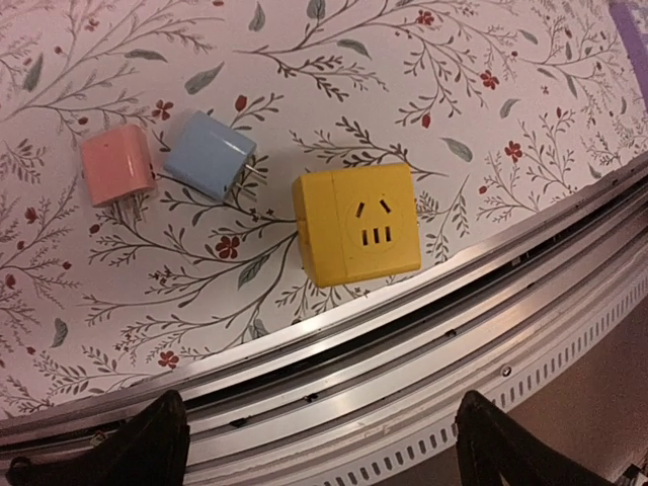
Query: Which half of the photo, right or left, would you crop off to keep the pink plug seen at (115,157)?
Result: right
Query: A bar sliding in from the right side of the image would reach which one last, the pale blue plug seen at (208,159) or the yellow cube adapter?
Result: the pale blue plug
Query: Put a dot at the midpoint of the pink plug seen at (115,157) and the yellow cube adapter: is the pink plug seen at (115,157) to the dot's right or left?
Result: left
Query: To bring the pale blue plug seen at (208,159) to the middle of the view, should the image content be dragged left or right?
Result: right
